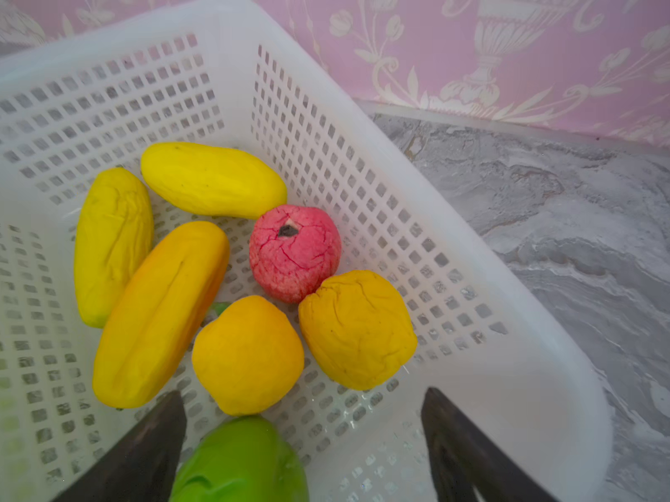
**Question:** If the bumpy yellow ball and the orange round @ (247,354) were swept leftward together in the camera's view, which of the orange round @ (247,354) or the bumpy yellow ball would be at the back, liable to be bumped from behind? Format: JSON
**Answer:** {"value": "the bumpy yellow ball"}

**Question:** Suppose a coordinate system puts the green round @ (241,461) at a lower x than the bumpy yellow ball. Toward which image side, left or right, does x increase? Format: JSON
**Answer:** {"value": "right"}

**Question:** If this image were a map with north pointing down, which of the orange round @ (247,354) or the pink round @ (295,254) would lie further north? Format: JSON
**Answer:** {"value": "the orange round"}

